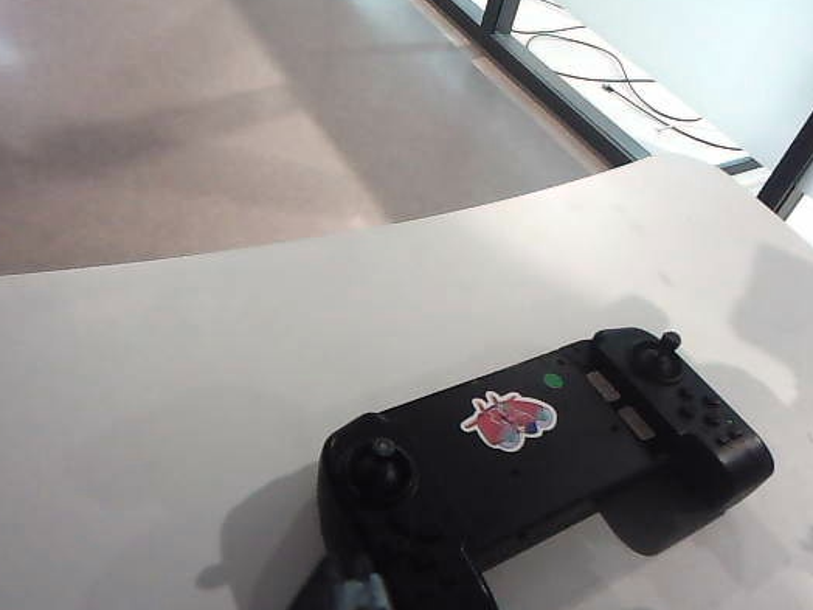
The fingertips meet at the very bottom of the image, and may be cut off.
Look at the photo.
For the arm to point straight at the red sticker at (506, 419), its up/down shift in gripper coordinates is 14.3cm down.
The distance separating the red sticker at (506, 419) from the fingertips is 26.4cm.
